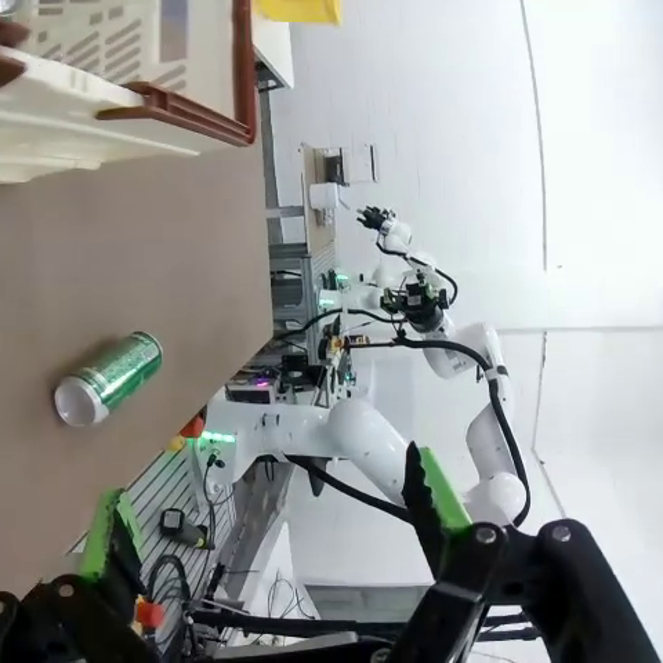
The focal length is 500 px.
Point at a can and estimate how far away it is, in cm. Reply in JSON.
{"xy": [105, 376], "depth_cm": 42.8}
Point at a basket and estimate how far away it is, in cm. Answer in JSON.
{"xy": [47, 97], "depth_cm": 13.9}
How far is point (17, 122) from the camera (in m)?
0.157
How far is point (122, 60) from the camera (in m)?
0.314
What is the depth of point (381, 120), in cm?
365.5
